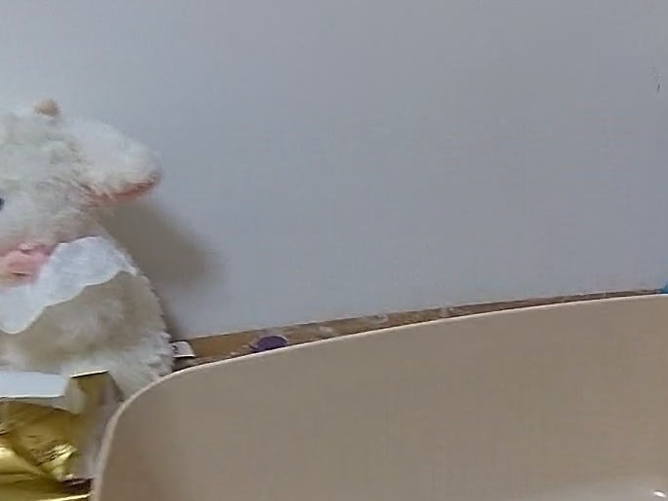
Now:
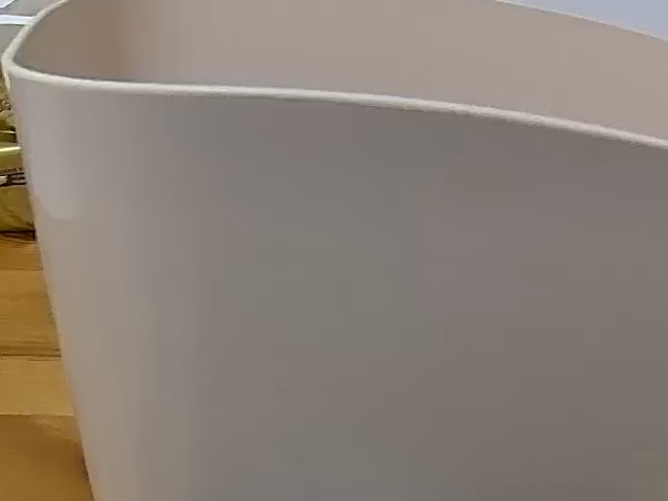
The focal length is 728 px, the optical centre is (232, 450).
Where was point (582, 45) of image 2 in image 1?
[556, 330]
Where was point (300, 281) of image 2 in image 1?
out of view
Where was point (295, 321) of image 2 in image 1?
out of view
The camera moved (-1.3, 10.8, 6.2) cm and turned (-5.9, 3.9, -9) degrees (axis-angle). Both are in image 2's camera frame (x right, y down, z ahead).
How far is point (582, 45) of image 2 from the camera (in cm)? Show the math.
In image 1: (556, 330)
Lens distortion: too large to triangulate
Depth ≈ 24.7 cm
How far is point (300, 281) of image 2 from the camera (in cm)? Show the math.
In image 1: out of view, so can't triangulate
Depth ≈ 10.3 cm
